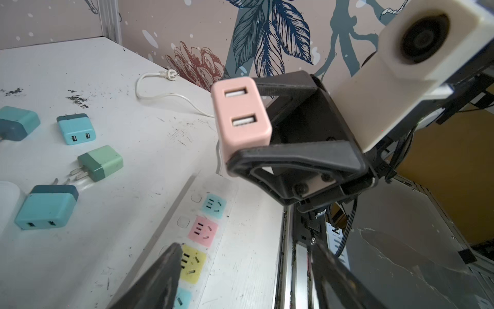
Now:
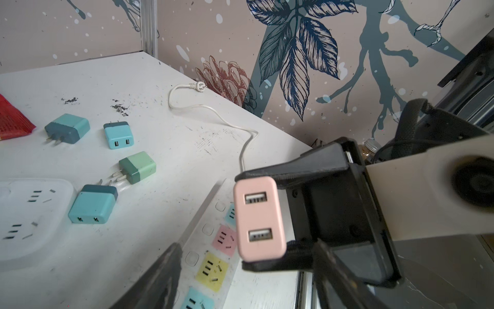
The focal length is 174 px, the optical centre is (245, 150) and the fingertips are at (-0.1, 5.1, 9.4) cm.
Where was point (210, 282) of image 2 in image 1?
[187, 274]
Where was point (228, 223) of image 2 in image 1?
[205, 213]
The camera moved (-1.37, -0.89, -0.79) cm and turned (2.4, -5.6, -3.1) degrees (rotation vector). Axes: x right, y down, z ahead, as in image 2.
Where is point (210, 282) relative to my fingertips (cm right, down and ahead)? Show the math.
In image 1: (187, 274)
Lens distortion: small
With the camera's turn undone = (187, 274) rotated by (-2.4, 5.6, 3.1) degrees = (197, 279)
Disparity in x = 197 − 210 = -13 px
Pixels from centre = 197 − 245 = -48 px
Depth = (focal length × move right − pixels from centre × move ahead) ÷ disparity = (174 × (-1.37) − (-48) × (-0.79)) ÷ (-13) = (-238.38 − 37.92) ÷ (-13) = -276.3 ÷ (-13) = 21.3 cm
Right of the camera ≈ -4.3 cm
Down from the camera ≈ 15.1 cm
Offset = (right, down, depth) − fingertips = (-4.3, 15.1, 21.3) − (-0.1, 5.1, 9.4) = (-4.2, 10.0, 11.9) cm
Between the fingers? no
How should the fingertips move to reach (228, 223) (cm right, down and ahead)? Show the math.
In image 1: (205, 213)
Lens distortion: small
With the camera's turn undone = (205, 213) rotated by (-2.4, 5.6, 3.1) degrees = (219, 218)
Disparity in x = 219 − 228 = -9 px, too small to triangulate
Estimated depth ≈ 28.0 cm
Right of the camera ≈ -2.8 cm
Down from the camera ≈ 11.0 cm
Offset = (right, down, depth) − fingertips = (-2.8, 11.0, 28.0) − (-0.1, 5.1, 9.4) = (-2.7, 5.9, 18.6) cm
Between the fingers? no
